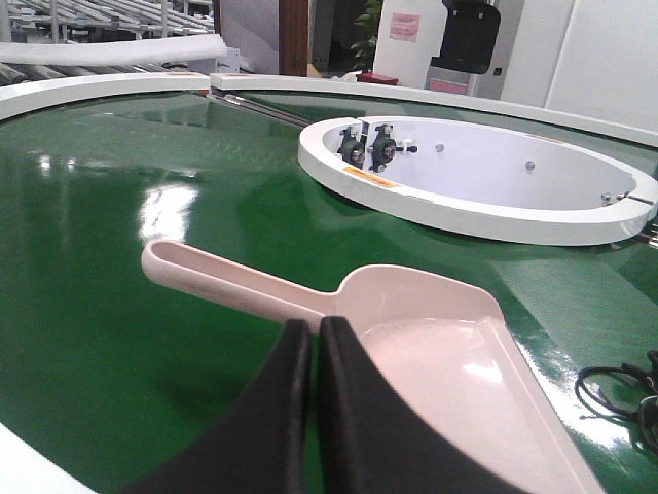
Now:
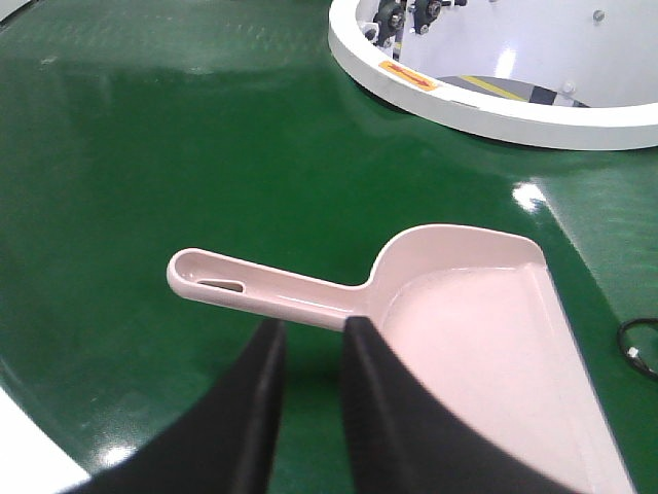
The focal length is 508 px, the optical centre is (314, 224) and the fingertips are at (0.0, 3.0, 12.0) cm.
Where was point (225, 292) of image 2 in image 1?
[199, 277]
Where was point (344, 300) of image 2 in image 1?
[317, 302]
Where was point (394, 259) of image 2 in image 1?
[361, 285]
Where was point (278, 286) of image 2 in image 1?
[250, 283]
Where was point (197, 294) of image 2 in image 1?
[170, 277]
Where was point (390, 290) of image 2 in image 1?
[358, 323]
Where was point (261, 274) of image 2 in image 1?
[235, 270]
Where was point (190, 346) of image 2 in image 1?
[148, 368]
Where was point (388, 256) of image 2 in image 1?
[355, 279]
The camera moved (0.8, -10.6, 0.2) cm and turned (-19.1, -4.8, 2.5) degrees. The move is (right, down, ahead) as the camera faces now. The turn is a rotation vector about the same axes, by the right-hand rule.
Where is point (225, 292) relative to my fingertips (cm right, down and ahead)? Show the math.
Same point in image 1: (199, 277)
Lens distortion: small
Corrected for the turn = (199, 277) rotated by (19.1, 4.8, -2.5) degrees = (240, 110)
Parallax in y = 110 - 292 = -182 px
Pixels from centre = 110 - 224 = -114 px
Depth = (focal length * move down - pixels from centre * move ahead) / parallax = (508 * (-10.6) - (-114) * 0.2) / (-182) = (-5384.8 - (-22.8)) / (-182) = -5362 / (-182) = 29.5 cm
Right of the camera = (x - centre x) * depth / focal length = (225 - 314) * 29.5 / 508 = -5.2 cm
Down from the camera = (y - centre y) * depth / focal length = (292 - 224) * 29.5 / 508 = 3.9 cm
From the fingertips = (right, down, depth) - fingertips = (-5.2, 3.9, 29.5) - (0.0, 3.0, 12.0) = (-5.2, 0.9, 17.5) cm
Is that point where the fingertips would close? no
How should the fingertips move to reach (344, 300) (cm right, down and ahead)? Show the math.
Same point in image 1: (317, 302)
Lens distortion: small
Corrected for the turn = (317, 302) rotated by (19.1, 4.8, -2.5) degrees = (360, 130)
Parallax in y = 130 - 300 = -170 px
Pixels from centre = 130 - 224 = -94 px
Depth = (focal length * move down - pixels from centre * move ahead) / parallax = (508 * (-10.6) - (-94) * 0.2) / (-170) = (-5384.8 - (-18.8)) / (-170) = -5366 / (-170) = 31.6 cm
Right of the camera = (x - centre x) * depth / focal length = (344 - 314) * 31.6 / 508 = 1.9 cm
Down from the camera = (y - centre y) * depth / focal length = (300 - 224) * 31.6 / 508 = 4.7 cm
From the fingertips = (right, down, depth) - fingertips = (1.9, 4.7, 31.6) - (0.0, 3.0, 12.0) = (1.9, 1.7, 19.6) cm
Is that point where the fingertips would close? no
